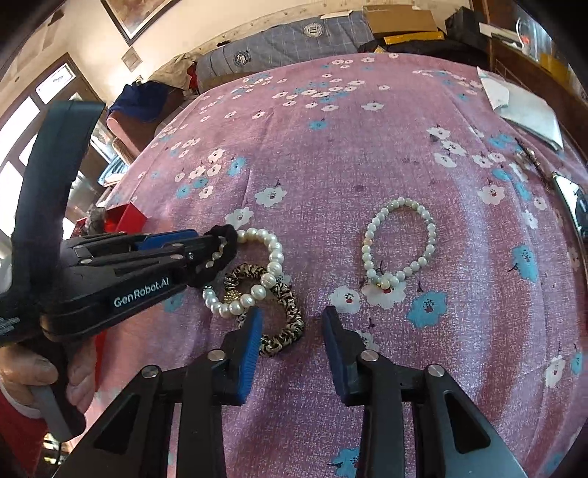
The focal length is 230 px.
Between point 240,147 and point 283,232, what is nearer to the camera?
point 283,232

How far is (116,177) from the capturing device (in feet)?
6.03

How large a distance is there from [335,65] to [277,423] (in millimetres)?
549

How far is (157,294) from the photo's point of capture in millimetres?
90

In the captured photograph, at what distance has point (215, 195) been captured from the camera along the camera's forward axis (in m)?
0.22

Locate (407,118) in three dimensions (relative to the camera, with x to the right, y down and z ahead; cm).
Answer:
(13.0, -15.0, 19.3)

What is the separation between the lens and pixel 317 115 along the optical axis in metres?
0.24

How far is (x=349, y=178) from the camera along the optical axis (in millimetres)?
174

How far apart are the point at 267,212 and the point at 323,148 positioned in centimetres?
8.8

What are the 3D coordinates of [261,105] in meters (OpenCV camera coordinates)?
(-0.048, -0.244, 0.313)

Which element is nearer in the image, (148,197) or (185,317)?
(185,317)

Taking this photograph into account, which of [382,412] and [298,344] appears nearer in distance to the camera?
[382,412]

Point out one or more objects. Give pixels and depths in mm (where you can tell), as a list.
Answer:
- small-pearl bracelet (400, 242)
- tie (226, 253)
- large-pearl bracelet (272, 257)
- red box (125, 217): 216 mm
- leopard-print scrunchie (290, 324): 128 mm

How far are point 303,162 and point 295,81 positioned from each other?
0.28 m

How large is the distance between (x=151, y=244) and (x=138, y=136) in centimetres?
180.8

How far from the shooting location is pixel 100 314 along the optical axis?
6.3 centimetres

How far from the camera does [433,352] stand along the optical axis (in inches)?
3.80

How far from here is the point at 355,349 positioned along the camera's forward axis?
0.08m
